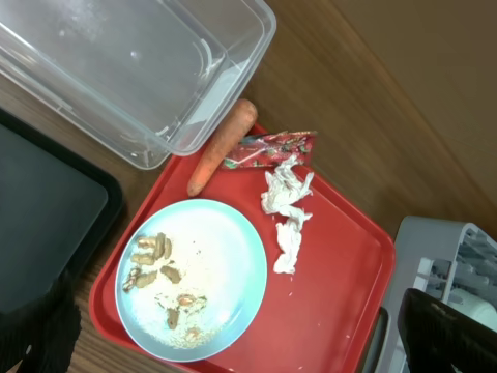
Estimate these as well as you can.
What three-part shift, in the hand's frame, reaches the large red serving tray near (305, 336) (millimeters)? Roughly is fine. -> right by 96, down by 331, forward by 267
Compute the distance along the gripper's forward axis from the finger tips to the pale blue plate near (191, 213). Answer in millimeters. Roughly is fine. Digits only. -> 271
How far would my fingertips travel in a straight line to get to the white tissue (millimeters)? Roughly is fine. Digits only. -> 361
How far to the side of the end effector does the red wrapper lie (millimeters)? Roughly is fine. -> right by 30
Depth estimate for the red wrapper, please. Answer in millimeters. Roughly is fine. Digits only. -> 436
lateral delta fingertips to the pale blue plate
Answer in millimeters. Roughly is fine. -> left by 56
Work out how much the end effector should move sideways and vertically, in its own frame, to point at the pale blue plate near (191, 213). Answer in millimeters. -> left by 56, down by 130
